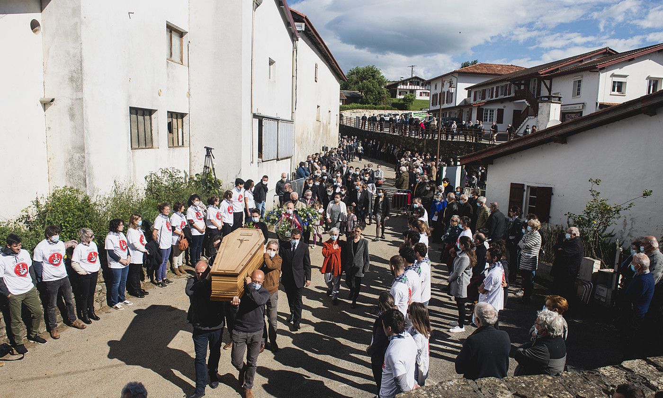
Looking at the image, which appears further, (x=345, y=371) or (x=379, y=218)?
(x=379, y=218)

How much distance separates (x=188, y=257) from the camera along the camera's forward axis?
35.2 ft

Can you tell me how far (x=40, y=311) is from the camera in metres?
6.68

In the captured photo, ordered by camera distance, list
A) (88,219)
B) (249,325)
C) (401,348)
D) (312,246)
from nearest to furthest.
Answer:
(401,348) → (249,325) → (88,219) → (312,246)

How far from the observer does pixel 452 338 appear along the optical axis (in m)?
7.35

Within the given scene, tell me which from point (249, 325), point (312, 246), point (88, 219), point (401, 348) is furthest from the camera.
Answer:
point (312, 246)

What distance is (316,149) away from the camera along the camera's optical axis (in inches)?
1141

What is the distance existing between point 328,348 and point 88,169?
6930 millimetres

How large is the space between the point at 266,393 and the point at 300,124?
1903 centimetres

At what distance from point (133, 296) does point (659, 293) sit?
9724 mm

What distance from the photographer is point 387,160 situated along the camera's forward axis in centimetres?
3725

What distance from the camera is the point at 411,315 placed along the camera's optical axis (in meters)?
4.64

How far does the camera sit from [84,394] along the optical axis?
18.3ft

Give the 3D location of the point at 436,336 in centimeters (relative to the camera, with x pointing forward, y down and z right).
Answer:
(740, 245, 187)

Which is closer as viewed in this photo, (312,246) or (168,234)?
(168,234)

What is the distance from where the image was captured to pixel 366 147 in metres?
42.7

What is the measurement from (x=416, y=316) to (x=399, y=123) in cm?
3579

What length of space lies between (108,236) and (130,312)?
1524 millimetres

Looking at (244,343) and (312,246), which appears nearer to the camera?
(244,343)

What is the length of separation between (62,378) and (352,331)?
4502mm

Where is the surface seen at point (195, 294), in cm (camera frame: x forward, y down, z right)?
(554, 127, -181)

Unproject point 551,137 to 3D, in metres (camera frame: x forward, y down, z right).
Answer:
(11.61, -1.71, 6.15)

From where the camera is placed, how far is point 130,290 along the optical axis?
345 inches
